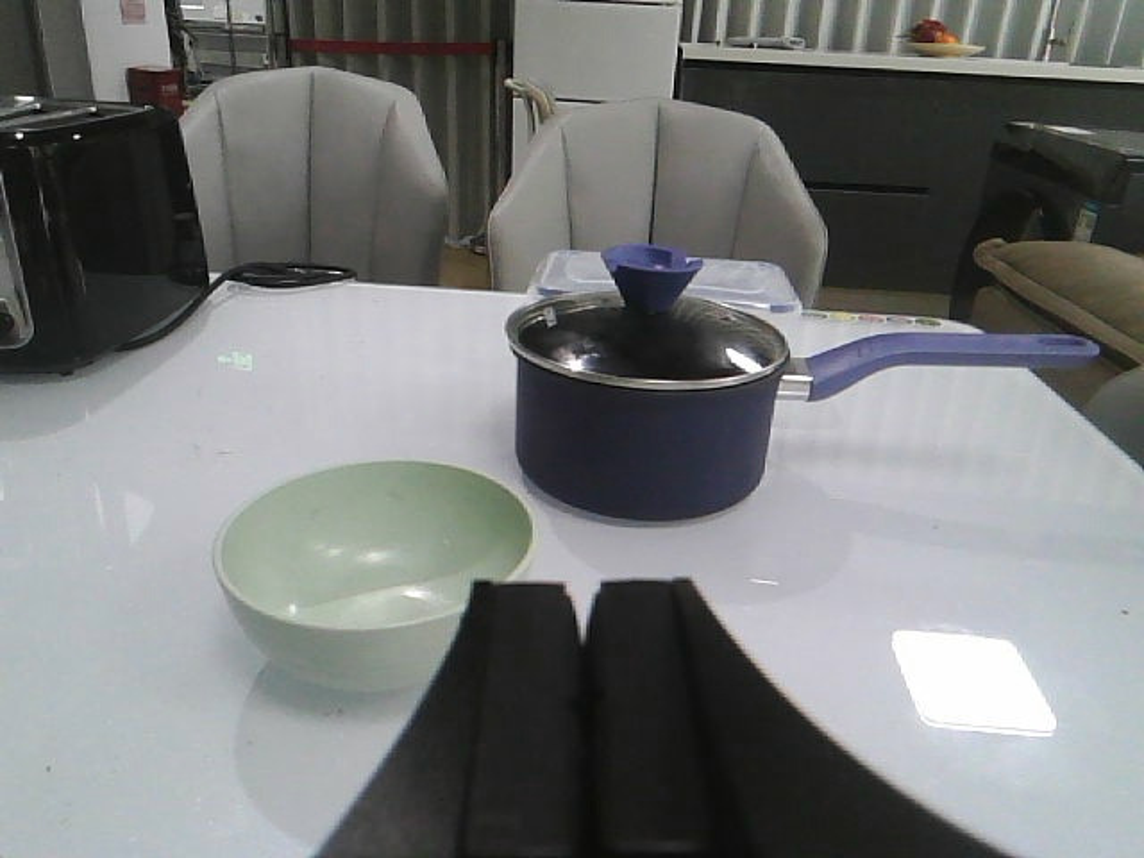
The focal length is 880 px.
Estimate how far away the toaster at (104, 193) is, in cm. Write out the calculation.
True span ≈ 20.6 cm
Opposite edges: (104, 102), (104, 353)
Apparent span = 353 − 102 = 251 px
Distance from the camera = focal length × true span ÷ apparent span = 880 × 20.6 ÷ 251 = 72.2 cm
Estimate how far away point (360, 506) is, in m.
0.446
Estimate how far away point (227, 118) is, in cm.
147.9
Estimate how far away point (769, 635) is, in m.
0.422
